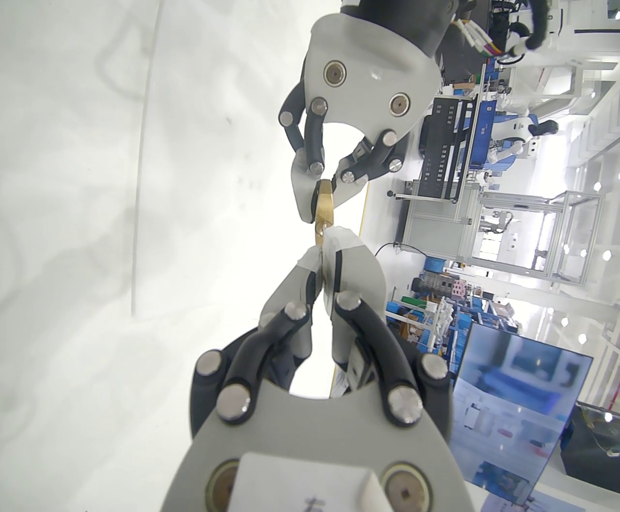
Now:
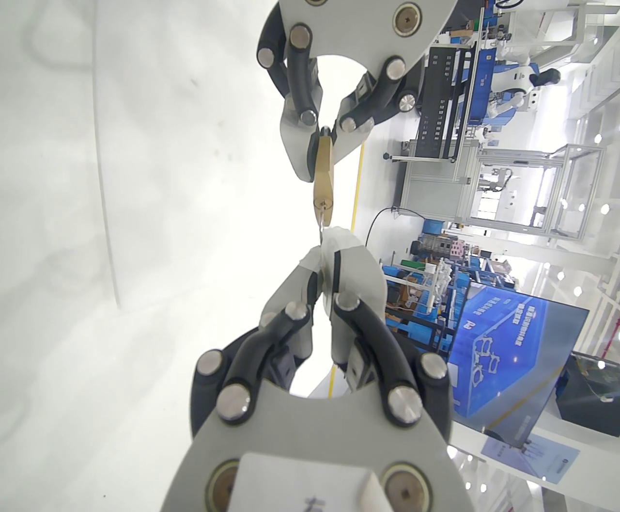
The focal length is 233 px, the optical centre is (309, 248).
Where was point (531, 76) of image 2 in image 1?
[530, 127]
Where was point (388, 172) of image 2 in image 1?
[391, 209]
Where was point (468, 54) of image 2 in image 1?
[469, 105]
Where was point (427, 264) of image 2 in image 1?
[428, 303]
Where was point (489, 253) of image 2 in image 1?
[491, 295]
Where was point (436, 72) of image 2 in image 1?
[439, 120]
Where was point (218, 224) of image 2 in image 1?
[233, 246]
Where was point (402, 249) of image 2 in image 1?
[403, 286]
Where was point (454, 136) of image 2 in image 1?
[456, 179]
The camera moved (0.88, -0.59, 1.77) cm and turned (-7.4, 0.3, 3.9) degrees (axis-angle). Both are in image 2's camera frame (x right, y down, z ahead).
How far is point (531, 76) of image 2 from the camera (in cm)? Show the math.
In image 1: (530, 127)
Lens distortion: too large to triangulate
Estimated depth: about 250.4 cm
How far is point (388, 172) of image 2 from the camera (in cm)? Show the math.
In image 1: (391, 209)
Lens distortion: small
Without the rotation = (391, 209) rotated by (7.4, -0.3, -3.9) degrees = (388, 172)
Parallax in x = 388 - 388 = 0 px, too small to triangulate
Estimated depth: about 285.3 cm
